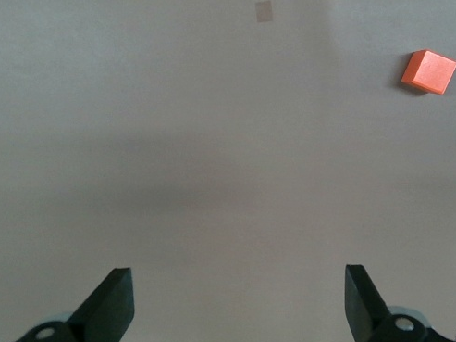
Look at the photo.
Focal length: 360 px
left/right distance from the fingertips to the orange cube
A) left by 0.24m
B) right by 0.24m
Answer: B
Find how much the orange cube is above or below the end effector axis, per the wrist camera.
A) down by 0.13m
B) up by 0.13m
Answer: B
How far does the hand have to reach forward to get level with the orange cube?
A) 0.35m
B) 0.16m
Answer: A
